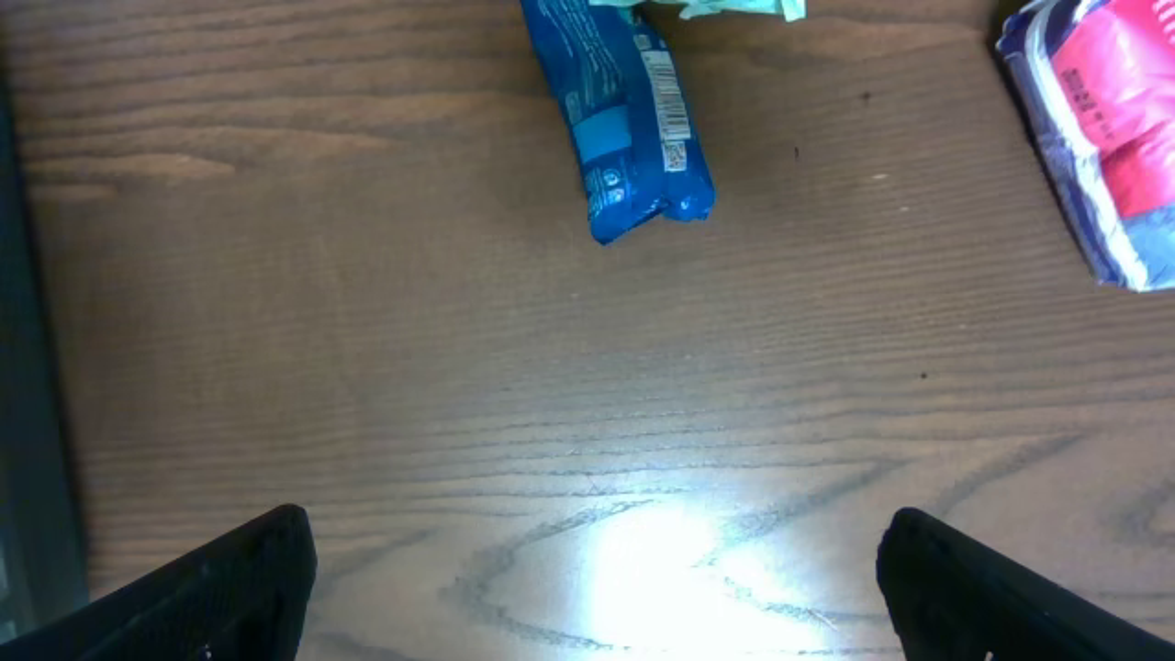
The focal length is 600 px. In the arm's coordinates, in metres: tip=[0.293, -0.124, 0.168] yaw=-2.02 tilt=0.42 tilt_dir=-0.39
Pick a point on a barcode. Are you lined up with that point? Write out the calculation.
Barcode: pixel (658, 65)
Where the gripper would land: (601, 391)
Gap right in the image ≈ 0.022 m
Gap up in the image ≈ 0.134 m
Image right, in the arm's axes = (cos(yaw), sin(yaw)) = (cos(-2.02), sin(-2.02)) = (-0.434, -0.901)
Image up, in the arm's axes = (-sin(yaw), cos(yaw)) = (0.901, -0.434)
Move = gap right · image right + gap up · image up = 0.022 · (-0.434, -0.901) + 0.134 · (0.901, -0.434) = (0.111, -0.078) m
Target = tip + move = (0.293, -0.124) + (0.111, -0.078) = (0.404, -0.202) m
Distance to move = √(0.111² + (-0.078)²) = 0.136 m
Lined up (within 0.02 m)? 0.136 ≥ 0.02, so no
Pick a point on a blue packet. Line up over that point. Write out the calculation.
Blue packet: pixel (606, 61)
Where the gripper would land: (601, 391)
Gap right in the image ≈ 0.002 m
Gap up in the image ≈ 0.135 m
Image right, in the arm's axes = (cos(yaw), sin(yaw)) = (cos(-2.02), sin(-2.02)) = (-0.434, -0.901)
Image up, in the arm's axes = (-sin(yaw), cos(yaw)) = (0.901, -0.434)
Move = gap right · image right + gap up · image up = 0.002 · (-0.434, -0.901) + 0.135 · (0.901, -0.434) = (0.121, -0.060) m
Target = tip + move = (0.293, -0.124) + (0.121, -0.060) = (0.414, -0.184) m
Distance to move = √(0.121² + (-0.060)²) = 0.135 m
Lined up before the move (within 0.02 m)? 0.135 ≥ 0.02, so no
